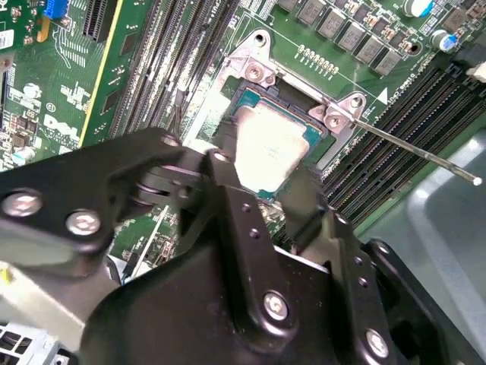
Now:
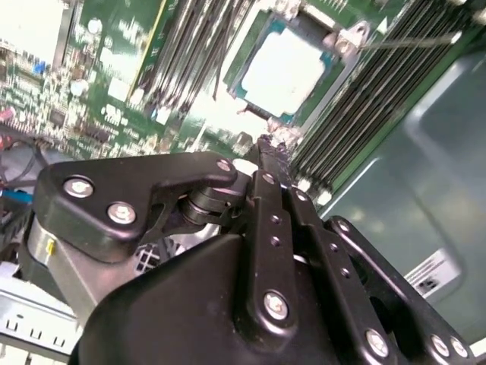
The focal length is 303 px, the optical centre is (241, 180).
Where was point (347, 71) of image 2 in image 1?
[339, 144]
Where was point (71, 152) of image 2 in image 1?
hidden
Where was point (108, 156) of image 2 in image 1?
hidden
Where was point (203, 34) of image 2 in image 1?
[161, 103]
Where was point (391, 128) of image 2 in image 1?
[392, 205]
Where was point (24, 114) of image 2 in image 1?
out of view
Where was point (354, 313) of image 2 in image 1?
on the gripper
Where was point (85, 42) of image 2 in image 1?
[24, 108]
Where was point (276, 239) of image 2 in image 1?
on the gripper
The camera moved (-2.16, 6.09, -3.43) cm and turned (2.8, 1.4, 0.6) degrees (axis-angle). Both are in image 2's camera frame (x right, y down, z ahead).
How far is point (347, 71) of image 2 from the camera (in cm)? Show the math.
Same point in image 1: (339, 144)
Lens distortion: small
Without the rotation = (339, 144) rotated by (-2.8, -1.4, -0.6) degrees = (330, 158)
Disparity in y = 158 − 71 = 87 px
Pixels from centre = 158 − 180 = -22 px
Depth = (focal length × move down − pixels from centre × move ahead) ÷ disparity = (303 × 6.09 − (-22) × (-3.43)) ÷ 87 = (1845.27 − 75.46) ÷ 87 = 1769.81 ÷ 87 = 20.3 cm
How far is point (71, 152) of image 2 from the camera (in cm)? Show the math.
Same point in image 1: hidden, so can't triangulate
Estimated depth ≈ 24.6 cm
